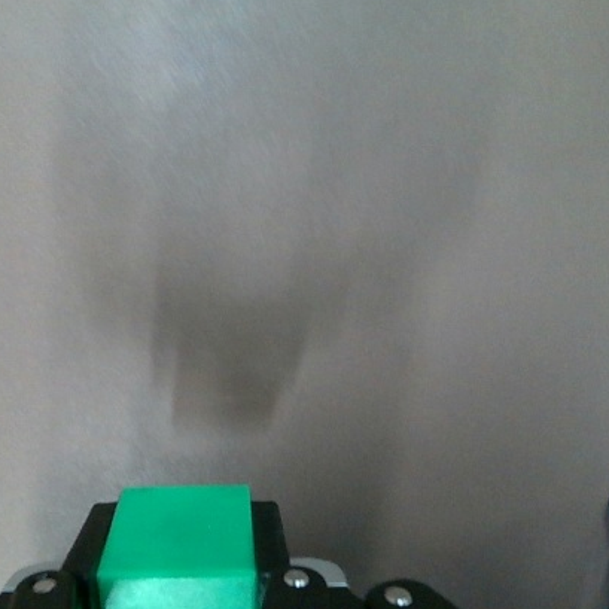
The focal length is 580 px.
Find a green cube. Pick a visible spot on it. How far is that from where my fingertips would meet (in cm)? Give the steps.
Where the fingertips would meet: pixel (184, 532), depth ≈ 16.4 cm
Green cube: pixel (177, 576), depth ≈ 12.4 cm
Ahead = object depth − fingertip depth = 12.4 − 16.4 = -4.0 cm
Right of the fingertips ≈ 0.1 cm
Down from the fingertips ≈ -0.5 cm
Distance = √(ahead² + right² + down²) = √((-4.0)² + 0.1² + (-0.5)²) = 4.0 cm
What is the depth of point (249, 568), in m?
0.125
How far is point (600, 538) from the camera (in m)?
0.228
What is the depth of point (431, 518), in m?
0.226
